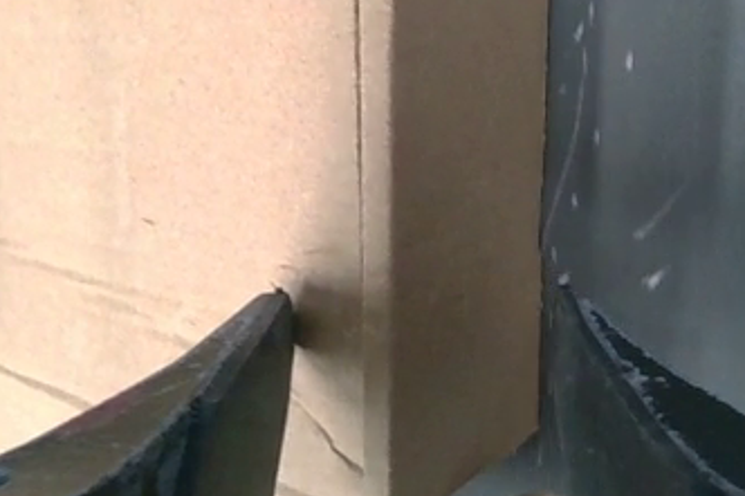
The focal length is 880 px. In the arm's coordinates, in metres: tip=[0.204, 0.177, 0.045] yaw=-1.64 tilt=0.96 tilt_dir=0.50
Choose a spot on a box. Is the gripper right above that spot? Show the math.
Box: pixel (120, 160)
Where the gripper would land: (424, 310)
Gap right in the picture ~ -0.062 m
Gap up in the picture ~ 0.023 m
Picture right, in the arm's axes = (cos(yaw), sin(yaw)) = (cos(-1.64), sin(-1.64)) = (-0.069, -0.998)
Picture up, in the arm's axes = (-sin(yaw), cos(yaw)) = (0.998, -0.069)
Move = gap right * picture right + gap up * picture up = -0.062 * (-0.069, -0.998) + 0.023 * (0.998, -0.069) = (0.027, 0.060) m
Goal = tip + move = (0.204, 0.177) + (0.027, 0.060) = (0.231, 0.237) m
Length of the move = sqrt(0.027**2 + 0.060**2) = 0.066 m
Lined up (within 0.02 m)? 0.066 >= 0.02, so no
